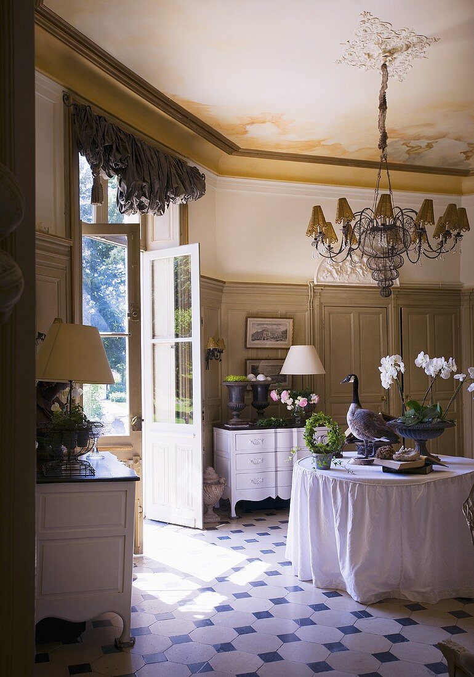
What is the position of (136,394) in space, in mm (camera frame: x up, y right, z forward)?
(-496, -880, 5262)

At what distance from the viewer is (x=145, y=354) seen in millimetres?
6023

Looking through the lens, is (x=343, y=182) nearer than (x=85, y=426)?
No

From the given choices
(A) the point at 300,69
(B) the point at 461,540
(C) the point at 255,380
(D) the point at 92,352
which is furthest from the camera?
(C) the point at 255,380

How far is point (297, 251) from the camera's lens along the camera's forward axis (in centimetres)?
710

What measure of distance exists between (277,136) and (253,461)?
133 inches

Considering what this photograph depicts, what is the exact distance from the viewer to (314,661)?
122 inches

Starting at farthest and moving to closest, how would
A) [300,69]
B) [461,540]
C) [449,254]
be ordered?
[449,254] > [300,69] > [461,540]

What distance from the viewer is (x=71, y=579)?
3.21 meters

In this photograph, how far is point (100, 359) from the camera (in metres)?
3.34

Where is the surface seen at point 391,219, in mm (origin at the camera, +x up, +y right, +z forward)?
(896, 1160, 4500)

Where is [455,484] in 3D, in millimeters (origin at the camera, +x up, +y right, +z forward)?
(-968, 1450, 3975)

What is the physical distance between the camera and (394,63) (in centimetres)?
471

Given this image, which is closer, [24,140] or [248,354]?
[24,140]

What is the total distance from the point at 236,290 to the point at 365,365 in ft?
6.21

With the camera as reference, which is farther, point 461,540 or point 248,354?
point 248,354

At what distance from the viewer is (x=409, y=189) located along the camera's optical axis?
756cm

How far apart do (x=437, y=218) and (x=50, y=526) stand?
6111 mm

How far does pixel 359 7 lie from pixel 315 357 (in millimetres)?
3454

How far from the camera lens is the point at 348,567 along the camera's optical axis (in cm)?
391

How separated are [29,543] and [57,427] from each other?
8.76 feet

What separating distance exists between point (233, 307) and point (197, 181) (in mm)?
1525

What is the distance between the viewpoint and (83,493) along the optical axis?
3244 millimetres
